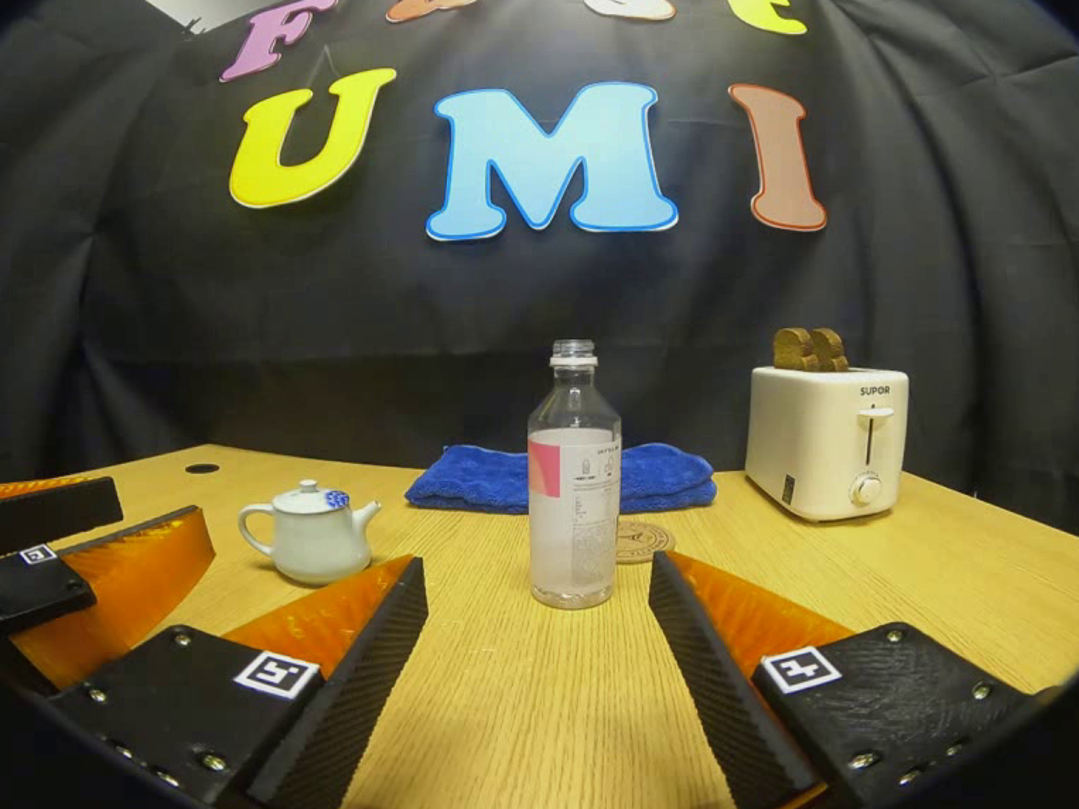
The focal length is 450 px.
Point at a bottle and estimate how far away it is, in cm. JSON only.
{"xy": [572, 430], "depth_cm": 25.3}
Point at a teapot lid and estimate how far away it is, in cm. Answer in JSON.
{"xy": [308, 501], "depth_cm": 28.0}
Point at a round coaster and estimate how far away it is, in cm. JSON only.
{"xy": [648, 539], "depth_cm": 37.1}
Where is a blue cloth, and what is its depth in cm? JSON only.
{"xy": [471, 480], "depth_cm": 49.2}
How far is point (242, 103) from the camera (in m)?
0.612
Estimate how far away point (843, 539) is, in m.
0.312
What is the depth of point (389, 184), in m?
0.606
